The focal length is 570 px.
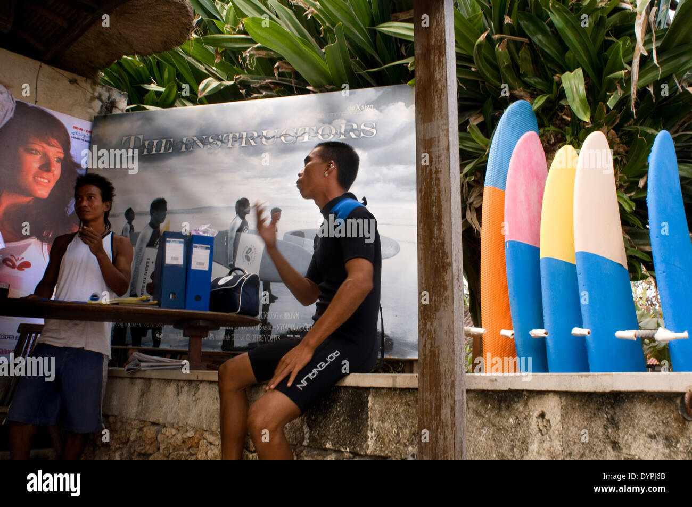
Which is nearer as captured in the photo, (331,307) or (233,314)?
(331,307)

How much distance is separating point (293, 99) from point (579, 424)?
296 cm

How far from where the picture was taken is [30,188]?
4.10 metres

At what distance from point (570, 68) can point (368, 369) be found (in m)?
2.70

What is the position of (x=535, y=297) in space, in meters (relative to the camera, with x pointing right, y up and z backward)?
(0.98, -0.23, -2.95)

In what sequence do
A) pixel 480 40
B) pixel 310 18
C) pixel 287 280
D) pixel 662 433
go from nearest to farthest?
pixel 662 433
pixel 287 280
pixel 480 40
pixel 310 18

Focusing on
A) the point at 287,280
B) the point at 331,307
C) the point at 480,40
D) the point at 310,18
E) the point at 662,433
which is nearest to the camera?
the point at 662,433

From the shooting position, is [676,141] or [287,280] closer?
[287,280]

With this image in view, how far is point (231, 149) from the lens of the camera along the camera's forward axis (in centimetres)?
425

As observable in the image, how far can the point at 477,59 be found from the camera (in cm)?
401

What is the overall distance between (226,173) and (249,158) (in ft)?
0.68

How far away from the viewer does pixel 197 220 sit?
4207 mm

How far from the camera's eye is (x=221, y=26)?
16.6 feet

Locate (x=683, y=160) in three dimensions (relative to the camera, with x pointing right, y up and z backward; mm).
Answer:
(2534, 695, -4285)

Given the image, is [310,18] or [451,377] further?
[310,18]

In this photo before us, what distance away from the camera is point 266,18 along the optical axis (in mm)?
4340

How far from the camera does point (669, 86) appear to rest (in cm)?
406

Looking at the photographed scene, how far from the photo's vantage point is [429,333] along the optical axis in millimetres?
2107

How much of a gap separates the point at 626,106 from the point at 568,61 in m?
0.54

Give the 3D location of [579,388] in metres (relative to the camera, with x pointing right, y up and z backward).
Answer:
(0.87, -0.50, -2.12)

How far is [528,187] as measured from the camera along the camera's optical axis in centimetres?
316

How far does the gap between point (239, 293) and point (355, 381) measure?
1.20 meters

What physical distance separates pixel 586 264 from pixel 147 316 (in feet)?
7.24
